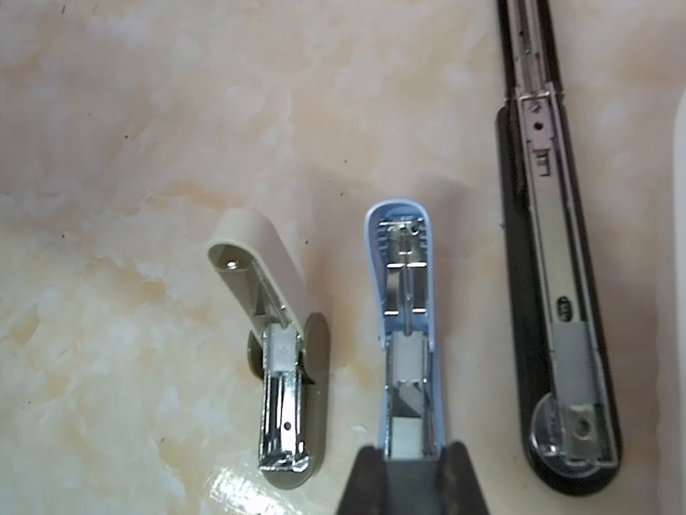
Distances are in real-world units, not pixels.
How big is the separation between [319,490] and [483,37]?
8.41 inches

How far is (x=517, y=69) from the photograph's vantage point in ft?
0.617

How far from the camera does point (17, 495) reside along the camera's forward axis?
0.259 meters

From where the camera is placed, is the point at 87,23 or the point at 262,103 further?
the point at 87,23

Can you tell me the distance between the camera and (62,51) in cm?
32.1

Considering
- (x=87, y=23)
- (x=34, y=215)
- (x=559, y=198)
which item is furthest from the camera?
(x=87, y=23)

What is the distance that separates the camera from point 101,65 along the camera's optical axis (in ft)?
1.009

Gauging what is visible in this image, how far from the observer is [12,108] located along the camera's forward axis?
323mm

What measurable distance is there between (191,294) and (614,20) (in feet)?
0.809

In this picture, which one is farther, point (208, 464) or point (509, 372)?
point (208, 464)

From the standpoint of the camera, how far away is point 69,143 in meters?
0.301

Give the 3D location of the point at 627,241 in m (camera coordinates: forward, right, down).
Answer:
(0.184, 0.121, -0.006)

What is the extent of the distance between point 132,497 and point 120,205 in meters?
0.137

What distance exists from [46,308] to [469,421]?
0.227 m

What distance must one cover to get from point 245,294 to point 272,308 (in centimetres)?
1.4

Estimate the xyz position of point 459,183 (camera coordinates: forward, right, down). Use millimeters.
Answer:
(214, 56, -33)

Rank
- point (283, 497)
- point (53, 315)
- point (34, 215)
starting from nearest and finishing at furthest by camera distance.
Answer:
1. point (283, 497)
2. point (53, 315)
3. point (34, 215)

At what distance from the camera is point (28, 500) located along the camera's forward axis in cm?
25.7

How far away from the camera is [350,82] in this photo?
0.807 ft

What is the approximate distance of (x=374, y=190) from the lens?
0.751ft

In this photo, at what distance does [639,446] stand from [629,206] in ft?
0.292

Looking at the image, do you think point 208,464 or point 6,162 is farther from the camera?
point 6,162

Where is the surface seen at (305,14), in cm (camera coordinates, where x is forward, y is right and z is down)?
(26.4, -2.0, -13.2)
